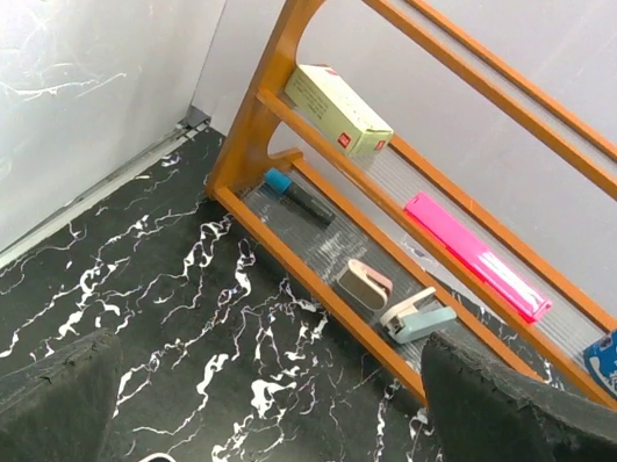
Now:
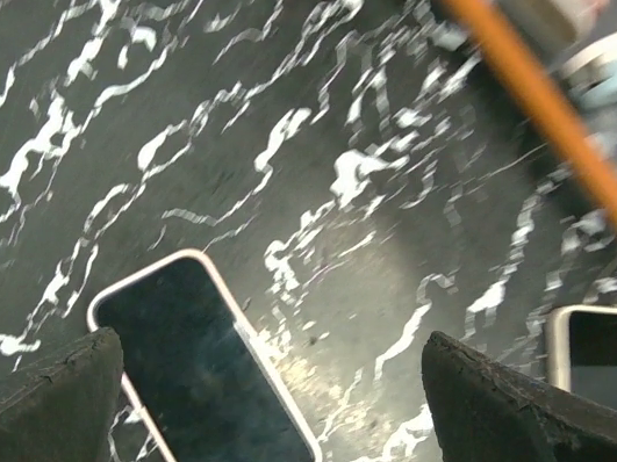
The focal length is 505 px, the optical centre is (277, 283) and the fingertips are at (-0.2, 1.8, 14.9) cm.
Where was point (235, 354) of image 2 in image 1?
out of view
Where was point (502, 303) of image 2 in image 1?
out of view
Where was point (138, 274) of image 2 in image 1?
out of view
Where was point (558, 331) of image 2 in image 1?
out of view
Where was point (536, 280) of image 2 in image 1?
[398, 459]
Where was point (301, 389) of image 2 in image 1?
out of view
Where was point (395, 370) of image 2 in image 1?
out of view
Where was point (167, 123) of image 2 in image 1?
[132, 365]
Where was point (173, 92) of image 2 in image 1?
[134, 344]
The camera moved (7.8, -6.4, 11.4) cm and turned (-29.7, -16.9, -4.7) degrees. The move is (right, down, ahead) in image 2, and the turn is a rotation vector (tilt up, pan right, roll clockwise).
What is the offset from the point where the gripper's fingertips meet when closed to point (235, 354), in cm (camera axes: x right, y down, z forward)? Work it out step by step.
Same point in image 1: out of view, so can't triangulate
Depth ≈ 29.5 cm
Right of the camera = (x - centre x) × depth / focal length = (235 - 277) × 29.5 / 505 = -2.5 cm
Down from the camera = (y - centre y) × depth / focal length = (354 - 283) × 29.5 / 505 = 4.1 cm
Offset = (right, down, depth) - fingertips = (-2.5, 4.1, 29.5) - (-0.2, 1.8, 14.9) = (-2.3, 2.3, 14.6) cm
If I closed now, would that point be between the fingertips? no
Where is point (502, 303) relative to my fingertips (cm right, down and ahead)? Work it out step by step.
Same point in image 1: out of view, so can't triangulate
Depth ≈ 33.9 cm
Right of the camera = (x - centre x) × depth / focal length = (502 - 277) × 33.9 / 505 = 15.1 cm
Down from the camera = (y - centre y) × depth / focal length = (303 - 283) × 33.9 / 505 = 1.3 cm
Offset = (right, down, depth) - fingertips = (15.1, 1.3, 33.9) - (-0.2, 1.8, 14.9) = (15.3, -0.5, 19.0) cm
If I closed now, would that point be between the fingertips? no
